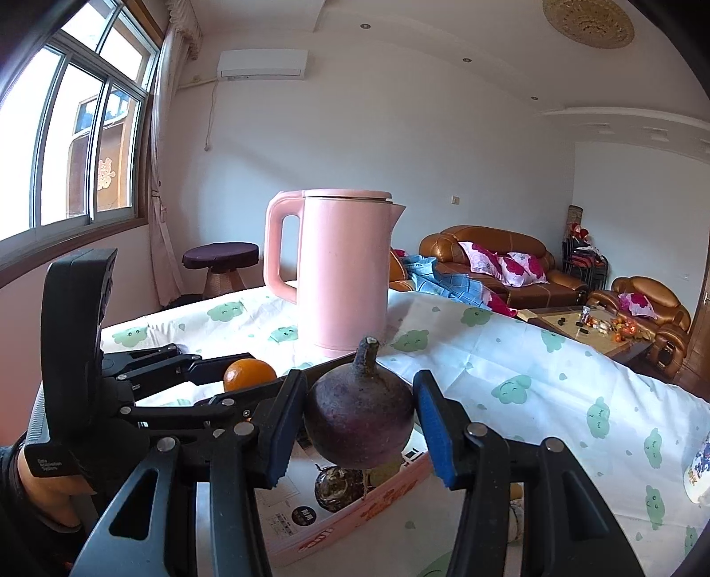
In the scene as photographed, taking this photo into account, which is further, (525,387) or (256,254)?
(256,254)

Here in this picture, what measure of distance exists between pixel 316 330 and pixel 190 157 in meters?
2.422

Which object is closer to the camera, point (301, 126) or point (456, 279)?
point (456, 279)

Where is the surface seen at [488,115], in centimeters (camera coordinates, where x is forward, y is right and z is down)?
(240.4, 155.9, -229.1)

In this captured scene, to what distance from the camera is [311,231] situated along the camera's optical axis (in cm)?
34.3

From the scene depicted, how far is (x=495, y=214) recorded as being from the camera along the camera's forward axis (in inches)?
114.16

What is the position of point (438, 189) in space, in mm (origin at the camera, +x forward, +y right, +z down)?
(2602, 843, -1223)

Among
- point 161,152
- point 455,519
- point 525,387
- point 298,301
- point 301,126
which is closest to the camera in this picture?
point 455,519

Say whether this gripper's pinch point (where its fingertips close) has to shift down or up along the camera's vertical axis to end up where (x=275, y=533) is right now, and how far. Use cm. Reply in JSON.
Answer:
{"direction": "down", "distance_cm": 13.0}

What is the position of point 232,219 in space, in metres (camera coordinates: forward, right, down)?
(2.144, -1.118, -0.768)

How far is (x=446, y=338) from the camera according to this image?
0.405 m

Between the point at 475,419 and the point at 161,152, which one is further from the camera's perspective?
the point at 161,152

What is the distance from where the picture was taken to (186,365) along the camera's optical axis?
16.4 centimetres

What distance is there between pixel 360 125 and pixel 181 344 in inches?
99.31

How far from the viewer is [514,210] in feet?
9.712

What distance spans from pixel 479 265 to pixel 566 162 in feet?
10.046

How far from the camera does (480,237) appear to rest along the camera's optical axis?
2635mm

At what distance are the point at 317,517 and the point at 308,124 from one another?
261.0 cm

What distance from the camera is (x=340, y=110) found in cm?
204.2

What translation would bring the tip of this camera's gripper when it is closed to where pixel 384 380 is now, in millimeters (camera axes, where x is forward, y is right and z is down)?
(-24, 9, -7)

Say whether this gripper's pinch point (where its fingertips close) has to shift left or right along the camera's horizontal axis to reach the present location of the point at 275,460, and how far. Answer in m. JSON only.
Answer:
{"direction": "left", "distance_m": 0.025}

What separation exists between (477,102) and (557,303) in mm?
2475

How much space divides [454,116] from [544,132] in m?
1.755

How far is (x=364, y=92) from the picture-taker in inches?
79.38

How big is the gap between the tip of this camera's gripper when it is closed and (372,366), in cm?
2.7

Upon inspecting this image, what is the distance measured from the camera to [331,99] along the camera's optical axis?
1.976 meters

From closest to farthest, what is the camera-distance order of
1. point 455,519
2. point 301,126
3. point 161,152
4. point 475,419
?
point 455,519 < point 475,419 < point 161,152 < point 301,126
